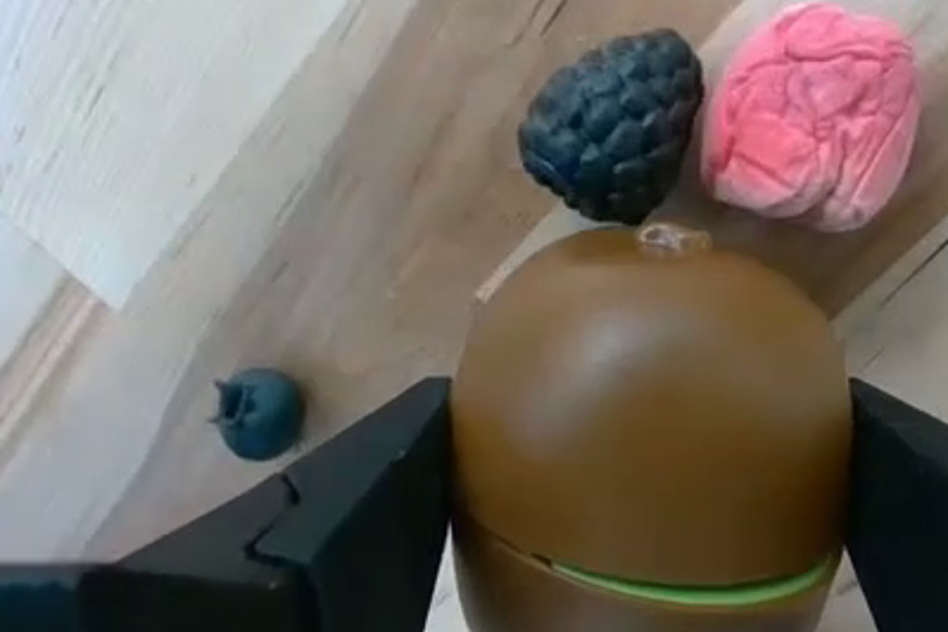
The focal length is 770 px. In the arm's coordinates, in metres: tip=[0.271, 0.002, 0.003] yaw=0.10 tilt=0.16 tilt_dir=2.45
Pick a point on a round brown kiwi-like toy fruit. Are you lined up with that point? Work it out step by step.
Round brown kiwi-like toy fruit: pixel (649, 454)
Going straight down, the gripper lands at: (656, 419)
Offset right in the image ≈ 0.000 m
Offset up in the image ≈ 0.006 m, ignoring height (the point only appears below the landing spot because of the viewpoint)
Image right, in the arm's axes = (cos(yaw), sin(yaw)) = (cos(0.10), sin(0.10)) = (0.995, 0.100)
Image up, in the arm's axes = (-sin(yaw), cos(yaw)) = (-0.100, 0.995)
Move = offset right * image right + offset up * image up = 0.000 * (0.995, 0.100) + 0.006 * (-0.100, 0.995) = (-0.001, 0.006) m
New position = tip + move = (0.271, 0.002) + (-0.001, 0.006) = (0.270, 0.008) m
Distance to move = sqrt((-0.001)^2 + 0.006^2) = 0.006 m
Lined up (within 0.02 m)? 0.006 < 0.02, so yes
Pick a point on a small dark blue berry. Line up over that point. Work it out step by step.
Small dark blue berry: pixel (260, 414)
Going straight down, the gripper lands at: (656, 419)
Offset right in the image ≈ -0.066 m
Offset up in the image ≈ -0.005 m
Image right, in the arm's axes = (cos(yaw), sin(yaw)) = (cos(0.10), sin(0.10)) = (0.995, 0.100)
Image up, in the arm's axes = (-sin(yaw), cos(yaw)) = (-0.100, 0.995)
Move = offset right * image right + offset up * image up = -0.066 * (0.995, 0.100) + (-0.005) * (-0.100, 0.995) = (-0.065, -0.012) m
New position = tip + move = (0.271, 0.002) + (-0.065, -0.012) = (0.206, -0.010) m
Distance to move = sqrt((-0.065)^2 + (-0.012)^2) = 0.066 m
Lined up before moving (within 0.02 m)? 0.066 >= 0.02, so no
